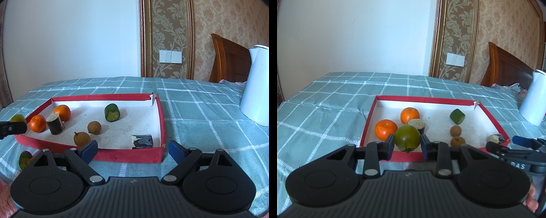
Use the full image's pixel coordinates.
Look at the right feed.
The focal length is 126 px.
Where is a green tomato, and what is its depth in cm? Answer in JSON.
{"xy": [407, 140], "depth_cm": 13.8}
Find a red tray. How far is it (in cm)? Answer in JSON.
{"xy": [428, 99], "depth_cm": 35.3}
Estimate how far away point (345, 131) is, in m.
0.244
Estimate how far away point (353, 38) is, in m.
0.688
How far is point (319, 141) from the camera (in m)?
0.205
